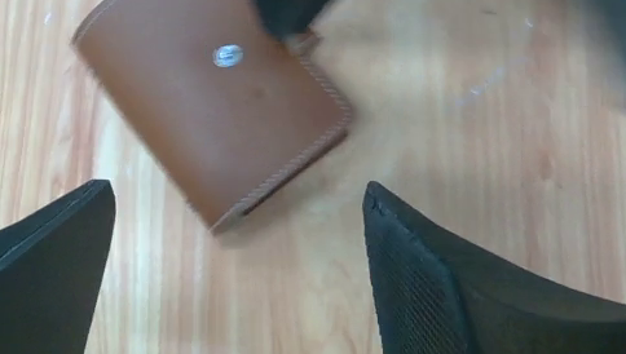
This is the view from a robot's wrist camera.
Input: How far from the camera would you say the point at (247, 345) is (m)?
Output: 0.231 meters
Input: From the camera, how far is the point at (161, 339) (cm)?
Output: 23.0 centimeters
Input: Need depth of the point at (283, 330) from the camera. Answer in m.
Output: 0.233 meters
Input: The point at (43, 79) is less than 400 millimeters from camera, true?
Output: yes
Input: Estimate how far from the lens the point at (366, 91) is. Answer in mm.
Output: 246 millimeters
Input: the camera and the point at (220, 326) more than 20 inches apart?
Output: no
